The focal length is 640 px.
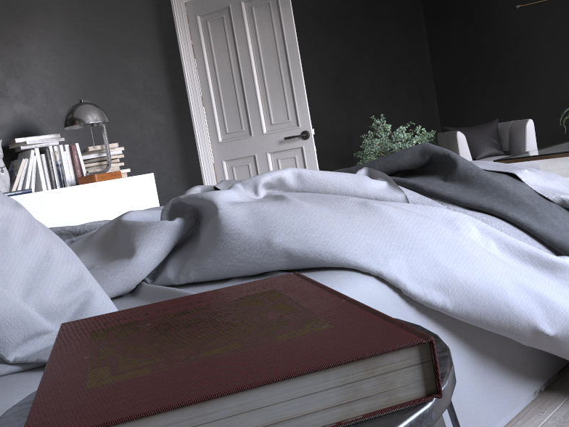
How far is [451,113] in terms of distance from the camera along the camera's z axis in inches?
341

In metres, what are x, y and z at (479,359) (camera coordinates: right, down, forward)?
(0.52, 0.39, 1.72)

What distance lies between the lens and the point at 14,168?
4.44m

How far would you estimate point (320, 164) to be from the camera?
7.05 metres

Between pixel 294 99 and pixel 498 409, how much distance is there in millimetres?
4064

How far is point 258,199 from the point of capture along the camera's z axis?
172cm

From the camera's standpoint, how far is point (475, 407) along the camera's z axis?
1688 mm

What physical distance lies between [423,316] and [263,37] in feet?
14.5

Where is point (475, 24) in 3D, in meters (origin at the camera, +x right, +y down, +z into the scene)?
(2.45, -2.43, 8.19)

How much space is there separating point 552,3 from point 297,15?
10.1 ft

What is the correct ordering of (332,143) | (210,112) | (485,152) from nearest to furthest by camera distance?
(210,112), (485,152), (332,143)

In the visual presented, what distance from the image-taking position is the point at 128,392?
0.44 m

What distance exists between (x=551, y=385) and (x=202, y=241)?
125 centimetres

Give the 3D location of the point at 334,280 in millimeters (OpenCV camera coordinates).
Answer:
(108, 145, 1395)

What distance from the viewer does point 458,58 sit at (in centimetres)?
844

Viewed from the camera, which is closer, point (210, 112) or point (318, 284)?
point (318, 284)

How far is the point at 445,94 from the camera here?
867 centimetres

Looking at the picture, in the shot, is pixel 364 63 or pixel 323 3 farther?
pixel 364 63

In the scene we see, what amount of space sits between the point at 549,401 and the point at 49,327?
149 cm

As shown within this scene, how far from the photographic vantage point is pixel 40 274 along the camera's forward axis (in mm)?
1094

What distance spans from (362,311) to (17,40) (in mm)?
4909

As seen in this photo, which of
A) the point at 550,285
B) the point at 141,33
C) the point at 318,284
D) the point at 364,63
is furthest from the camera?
the point at 364,63

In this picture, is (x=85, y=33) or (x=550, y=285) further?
(x=85, y=33)
